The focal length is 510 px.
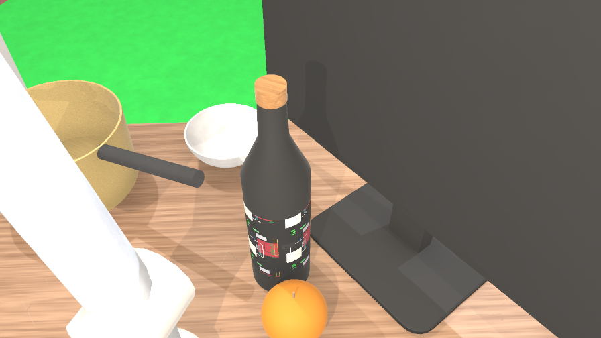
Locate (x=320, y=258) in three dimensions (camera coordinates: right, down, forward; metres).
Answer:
(0.028, 0.121, 0.692)

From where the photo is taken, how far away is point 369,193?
0.76m

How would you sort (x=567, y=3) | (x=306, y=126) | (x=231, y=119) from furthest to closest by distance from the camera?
(x=231, y=119) > (x=306, y=126) > (x=567, y=3)

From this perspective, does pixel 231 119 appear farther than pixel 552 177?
Yes

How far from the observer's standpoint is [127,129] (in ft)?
2.48

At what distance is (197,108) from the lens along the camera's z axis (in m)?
2.41

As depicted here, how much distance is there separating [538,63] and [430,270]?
34.1cm

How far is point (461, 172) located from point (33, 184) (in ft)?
1.29

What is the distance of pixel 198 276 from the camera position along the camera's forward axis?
0.67 meters

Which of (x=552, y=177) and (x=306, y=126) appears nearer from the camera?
(x=552, y=177)

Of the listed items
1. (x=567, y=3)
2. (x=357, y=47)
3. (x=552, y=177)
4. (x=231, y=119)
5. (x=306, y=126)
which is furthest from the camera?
(x=231, y=119)

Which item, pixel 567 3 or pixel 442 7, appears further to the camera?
pixel 442 7

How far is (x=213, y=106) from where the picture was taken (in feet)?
2.76

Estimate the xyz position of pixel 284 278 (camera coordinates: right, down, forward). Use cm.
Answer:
(-2.0, 13.5, 63.0)

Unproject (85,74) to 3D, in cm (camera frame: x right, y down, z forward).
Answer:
(-110.0, -48.6, 261.0)

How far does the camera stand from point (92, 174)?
0.69 meters

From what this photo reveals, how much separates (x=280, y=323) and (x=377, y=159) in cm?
23.1

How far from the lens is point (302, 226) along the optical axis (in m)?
0.57

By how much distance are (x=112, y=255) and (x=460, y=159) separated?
1.127 feet

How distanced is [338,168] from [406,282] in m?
0.23

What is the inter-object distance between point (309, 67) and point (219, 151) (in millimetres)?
245

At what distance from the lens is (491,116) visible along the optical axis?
1.525 ft

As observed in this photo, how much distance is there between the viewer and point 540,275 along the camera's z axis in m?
0.51
